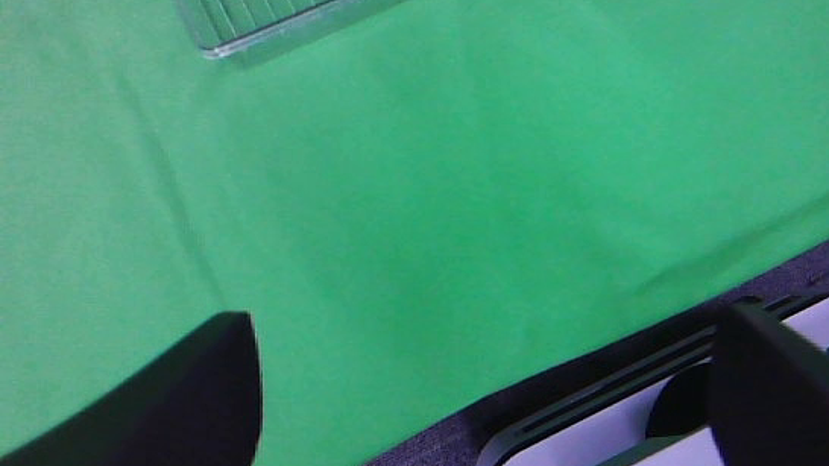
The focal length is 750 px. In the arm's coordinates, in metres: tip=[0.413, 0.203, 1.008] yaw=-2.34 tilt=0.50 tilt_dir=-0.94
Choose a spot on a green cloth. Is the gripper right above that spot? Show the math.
Green cloth: at (521, 166)
Where the gripper would land: (422, 289)
Offset right in the picture ~ 0.052 m
Offset up in the picture ~ 0.066 m
Picture right, in the arm's axes = (cos(yaw), sin(yaw)) = (cos(-2.34), sin(-2.34)) = (-0.696, -0.718)
Picture up, in the arm's axes = (-sin(yaw), cos(yaw)) = (0.718, -0.696)
Move = offset right * picture right + offset up * picture up = 0.052 * (-0.696, -0.718) + 0.066 * (0.718, -0.696) = (0.011, -0.083) m
New position = tip + move = (0.413, 0.203) + (0.011, -0.083) = (0.424, 0.120) m
Length of the move = sqrt(0.011**2 + (-0.083)**2) = 0.084 m
Lined up (within 0.02 m)? 0.084 >= 0.02, so no
